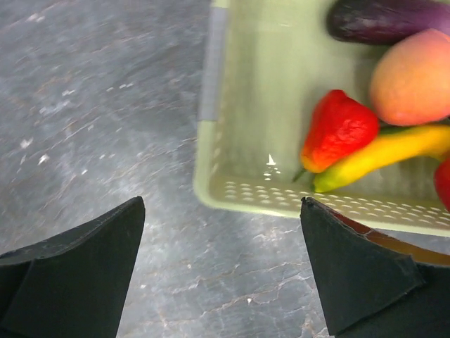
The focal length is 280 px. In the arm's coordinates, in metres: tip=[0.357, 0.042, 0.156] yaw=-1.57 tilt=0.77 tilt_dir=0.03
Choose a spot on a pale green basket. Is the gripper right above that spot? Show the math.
Pale green basket: at (272, 61)
Where the gripper would land: (226, 169)
Error right in the picture ≈ 0.047 m
Error up in the picture ≈ 0.110 m
Picture right, in the arm's axes = (cos(yaw), sin(yaw)) = (cos(-1.57), sin(-1.57)) = (0.001, -1.000)
Picture up, in the arm's axes = (-sin(yaw), cos(yaw)) = (1.000, 0.001)
Move = error right × picture right + error up × picture up = 0.047 × (0.001, -1.000) + 0.110 × (1.000, 0.001) = (0.110, -0.047) m
Target = tip + move = (0.357, 0.042) + (0.110, -0.047) = (0.467, -0.005) m
Length of the move = √(0.110² + (-0.047)²) = 0.120 m
Lined up (within 0.02 m)? 0.120 ≥ 0.02, so no
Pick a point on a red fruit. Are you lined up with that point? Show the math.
Red fruit: at (344, 126)
Where the gripper would land: (226, 169)
Error right in the picture ≈ 0.100 m
Error up in the picture ≈ 0.043 m
Picture right, in the arm's axes = (cos(yaw), sin(yaw)) = (cos(-1.57), sin(-1.57)) = (0.001, -1.000)
Picture up, in the arm's axes = (-sin(yaw), cos(yaw)) = (1.000, 0.001)
Move = error right × picture right + error up × picture up = 0.100 × (0.001, -1.000) + 0.043 × (1.000, 0.001) = (0.043, -0.100) m
Target = tip + move = (0.357, 0.042) + (0.043, -0.100) = (0.400, -0.058) m
Length of the move = √(0.043² + (-0.100)²) = 0.109 m
Lined up (within 0.02 m)? 0.109 ≥ 0.02, so no
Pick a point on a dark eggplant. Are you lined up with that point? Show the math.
Dark eggplant: at (363, 21)
Where the gripper would land: (226, 169)
Error right in the picture ≈ 0.119 m
Error up in the picture ≈ 0.134 m
Picture right, in the arm's axes = (cos(yaw), sin(yaw)) = (cos(-1.57), sin(-1.57)) = (0.001, -1.000)
Picture up, in the arm's axes = (-sin(yaw), cos(yaw)) = (1.000, 0.001)
Move = error right × picture right + error up × picture up = 0.119 × (0.001, -1.000) + 0.134 × (1.000, 0.001) = (0.134, -0.119) m
Target = tip + move = (0.357, 0.042) + (0.134, -0.119) = (0.491, -0.077) m
Length of the move = √(0.134² + (-0.119)²) = 0.179 m
Lined up (within 0.02 m)? 0.179 ≥ 0.02, so no
